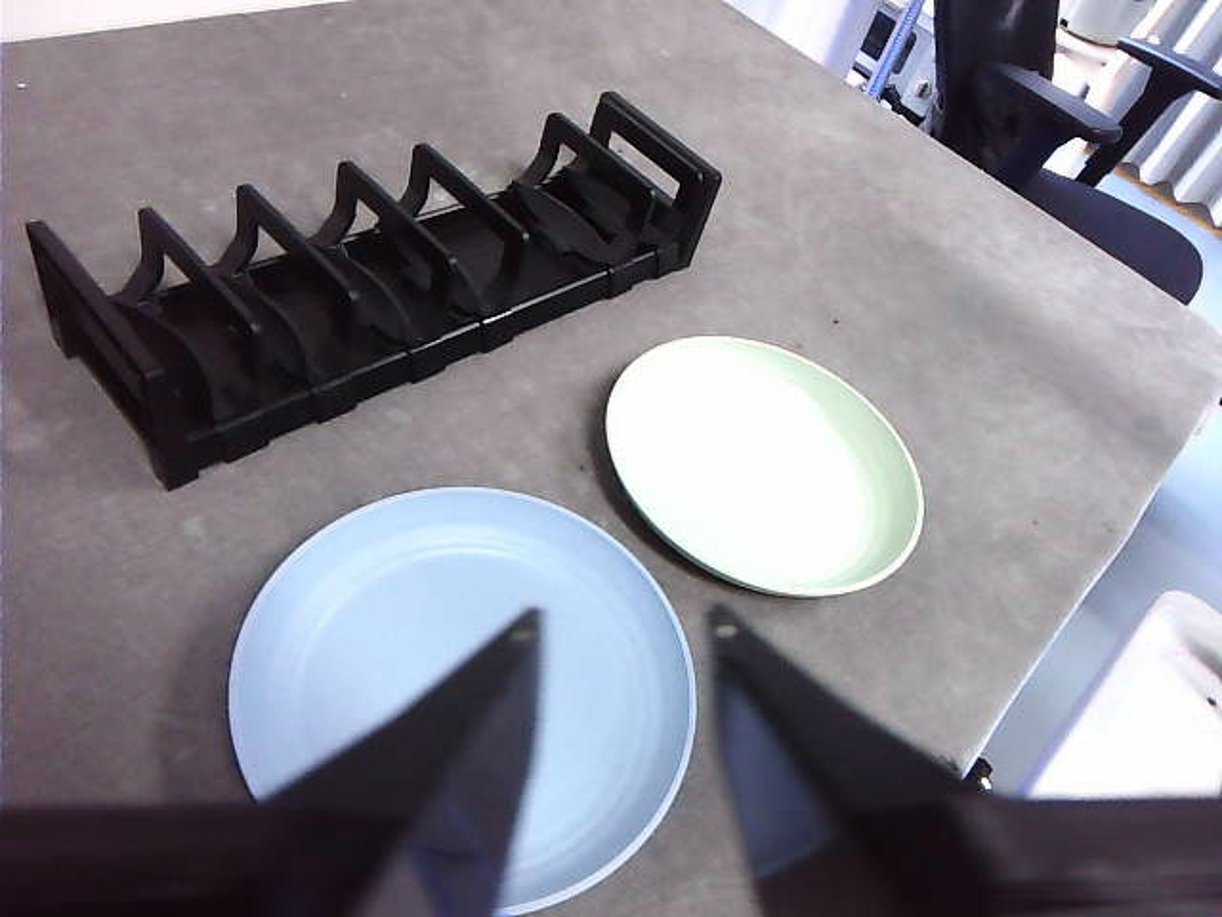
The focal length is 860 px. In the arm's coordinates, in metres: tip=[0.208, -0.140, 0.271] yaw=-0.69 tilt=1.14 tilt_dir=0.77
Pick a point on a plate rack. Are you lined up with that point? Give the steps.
Plate rack: at (373, 268)
Spot straight below the gripper: below the image
Gap right in the image ≈ -0.107 m
Gap up in the image ≈ 0.378 m
Image right, in the arm's axes = (cos(yaw), sin(yaw)) = (cos(-0.69), sin(-0.69)) = (0.771, -0.637)
Image up, in the arm's axes = (-sin(yaw), cos(yaw)) = (0.637, 0.771)
Move = gap right × image right + gap up × image up = -0.107 × (0.771, -0.637) + 0.378 × (0.637, 0.771) = (0.158, 0.360) m
New position = tip + move = (0.208, -0.140) + (0.158, 0.360) = (0.366, 0.220) m
Distance to move = √(0.158² + 0.360²) = 0.393 m
Lined up (within 0.02 m)? 0.393 ≥ 0.02, so no
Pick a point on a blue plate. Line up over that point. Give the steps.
Blue plate: at (401, 621)
Spot straight below the gripper: below the image
Gap right in the image ≈ -0.050 m
Gap up in the image ≈ 0.157 m
Image right, in the arm's axes = (cos(yaw), sin(yaw)) = (cos(-0.69), sin(-0.69)) = (0.771, -0.637)
Image up, in the arm's axes = (-sin(yaw), cos(yaw)) = (0.637, 0.771)
Move = gap right × image right + gap up × image up = -0.050 × (0.771, -0.637) + 0.157 × (0.637, 0.771) = (0.061, 0.153) m
New position = tip + move = (0.208, -0.140) + (0.061, 0.153) = (0.269, 0.013) m
Distance to move = √(0.061² + 0.153²) = 0.165 m
Lined up before moving (within 0.02 m)? 0.165 ≥ 0.02, so no
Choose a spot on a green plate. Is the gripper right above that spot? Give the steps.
Green plate: at (764, 465)
Spot straight below the gripper: below the image
Gap right in the image ≈ 0.148 m
Gap up in the image ≈ 0.301 m
Image right, in the arm's axes = (cos(yaw), sin(yaw)) = (cos(-0.69), sin(-0.69)) = (0.771, -0.637)
Image up, in the arm's axes = (-sin(yaw), cos(yaw)) = (0.637, 0.771)
Move = gap right × image right + gap up × image up = 0.148 × (0.771, -0.637) + 0.301 × (0.637, 0.771) = (0.306, 0.138) m
New position = tip + move = (0.208, -0.140) + (0.306, 0.138) = (0.514, -0.002) m
Distance to move = √(0.306² + 0.138²) = 0.336 m
Lined up (within 0.02 m)? 0.336 ≥ 0.02, so no
